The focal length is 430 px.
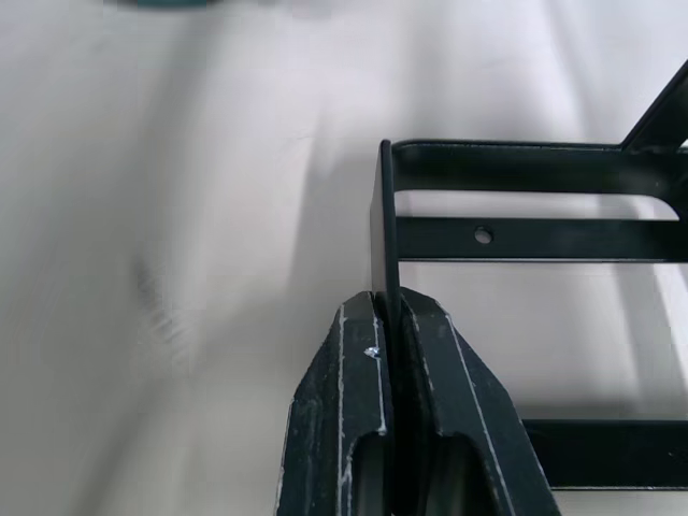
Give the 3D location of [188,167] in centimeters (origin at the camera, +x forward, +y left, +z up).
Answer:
(12.3, 4.3, 2.6)

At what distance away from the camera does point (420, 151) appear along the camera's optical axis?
0.385 feet

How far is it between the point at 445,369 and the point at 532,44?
144mm

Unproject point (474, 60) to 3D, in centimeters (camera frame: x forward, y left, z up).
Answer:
(15.1, -4.9, 7.0)

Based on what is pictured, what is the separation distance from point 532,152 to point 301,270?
0.239 ft

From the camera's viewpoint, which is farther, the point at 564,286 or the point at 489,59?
the point at 489,59

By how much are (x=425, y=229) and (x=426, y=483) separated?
0.070 meters

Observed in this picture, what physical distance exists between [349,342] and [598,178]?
0.102m

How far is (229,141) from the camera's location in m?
0.128

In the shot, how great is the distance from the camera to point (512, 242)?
4.66 inches

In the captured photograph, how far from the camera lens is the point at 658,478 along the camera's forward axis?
3.48 inches

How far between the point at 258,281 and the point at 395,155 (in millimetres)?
51

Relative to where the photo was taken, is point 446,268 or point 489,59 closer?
point 446,268

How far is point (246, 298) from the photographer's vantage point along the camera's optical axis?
0.107 meters

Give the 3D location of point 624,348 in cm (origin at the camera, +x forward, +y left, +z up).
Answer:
(10.8, -7.4, -2.4)

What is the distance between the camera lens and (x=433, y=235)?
0.117m

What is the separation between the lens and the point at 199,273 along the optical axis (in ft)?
0.356

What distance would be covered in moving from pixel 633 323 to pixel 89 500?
13.5 centimetres

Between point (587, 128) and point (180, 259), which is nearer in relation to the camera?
point (180, 259)

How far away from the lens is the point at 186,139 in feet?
0.418

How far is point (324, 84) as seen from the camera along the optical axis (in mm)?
141
